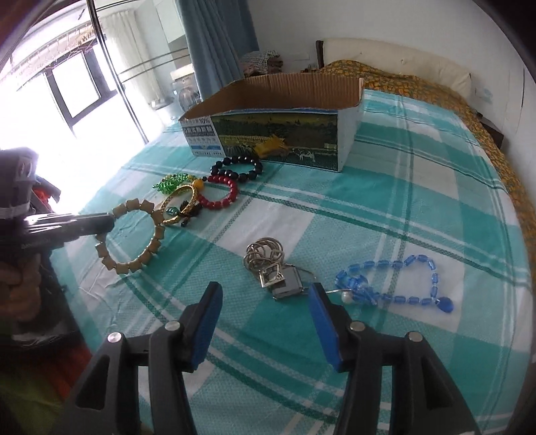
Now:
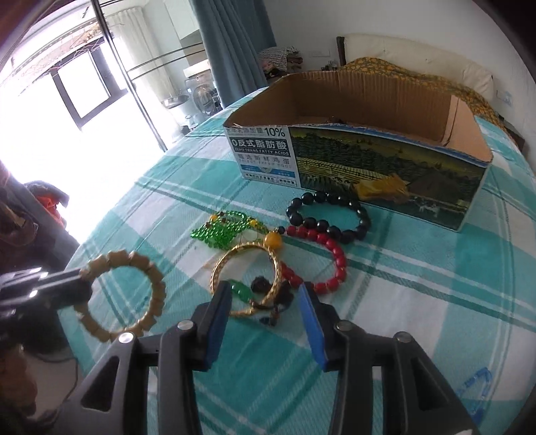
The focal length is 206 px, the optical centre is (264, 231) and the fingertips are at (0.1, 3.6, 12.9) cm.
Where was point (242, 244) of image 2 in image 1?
[179, 187]
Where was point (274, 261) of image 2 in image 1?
[194, 192]
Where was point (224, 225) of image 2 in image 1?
[173, 179]
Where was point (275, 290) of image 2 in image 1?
[190, 205]
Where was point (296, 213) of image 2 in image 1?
[216, 169]
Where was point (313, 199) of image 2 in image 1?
[230, 162]
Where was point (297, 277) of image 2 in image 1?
[206, 200]
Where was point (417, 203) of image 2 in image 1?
[296, 153]
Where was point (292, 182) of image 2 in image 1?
[220, 153]
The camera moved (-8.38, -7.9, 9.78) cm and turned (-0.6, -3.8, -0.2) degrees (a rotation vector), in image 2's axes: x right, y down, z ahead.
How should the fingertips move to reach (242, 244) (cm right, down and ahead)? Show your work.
Same point in image 1: (179, 187)
Lens distortion: too large to triangulate
Depth by eye ≈ 19.0 cm
Right of the camera = (x - centre x) * depth / focal length = (242 - 264) * 19.0 / 206 = -2.0 cm
Down from the camera = (y - centre y) * depth / focal length = (244 - 231) * 19.0 / 206 = 1.2 cm
Offset = (right, down, depth) - fingertips = (-2.0, 1.2, 19.0) - (0.1, 3.6, 12.9) = (-2.1, -2.4, 6.1) cm
Between the fingers? no
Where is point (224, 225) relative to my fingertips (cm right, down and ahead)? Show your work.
Same point in image 1: (173, 179)
Lens distortion: too large to triangulate
Depth by eye ≈ 20.4 cm
Right of the camera = (x - centre x) * depth / focal length = (224 - 264) * 20.4 / 206 = -4.0 cm
Down from the camera = (y - centre y) * depth / focal length = (225 - 231) * 20.4 / 206 = -0.6 cm
Offset = (right, down, depth) - fingertips = (-4.0, -0.6, 20.4) - (0.1, 3.6, 12.9) = (-4.1, -4.2, 7.5) cm
Between the fingers? no
